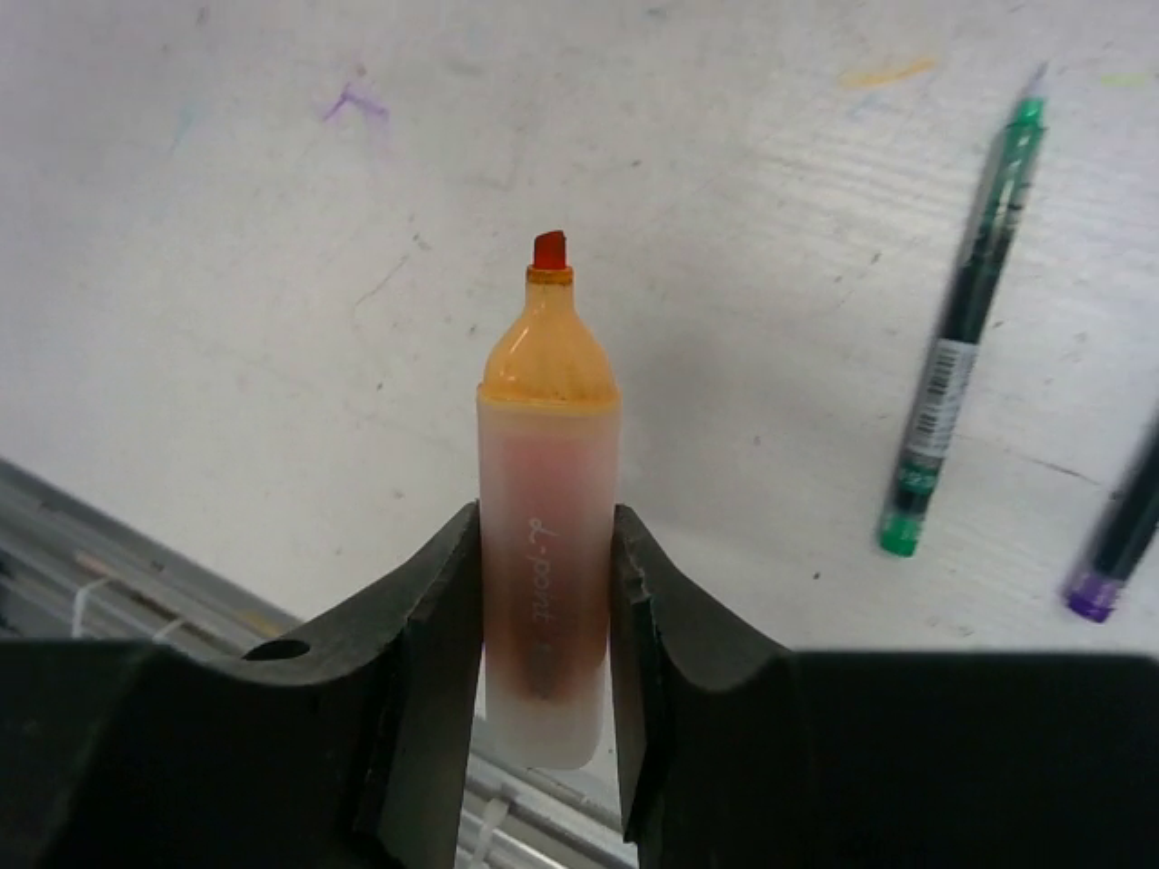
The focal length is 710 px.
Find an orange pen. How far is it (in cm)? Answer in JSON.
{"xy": [545, 417], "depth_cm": 12.4}
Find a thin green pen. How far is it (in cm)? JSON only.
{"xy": [958, 326], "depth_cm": 17.6}
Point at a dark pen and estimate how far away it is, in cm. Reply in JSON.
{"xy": [1114, 545], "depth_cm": 17.5}
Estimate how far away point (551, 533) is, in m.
0.131
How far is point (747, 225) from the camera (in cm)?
19.5
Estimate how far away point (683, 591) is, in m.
0.099
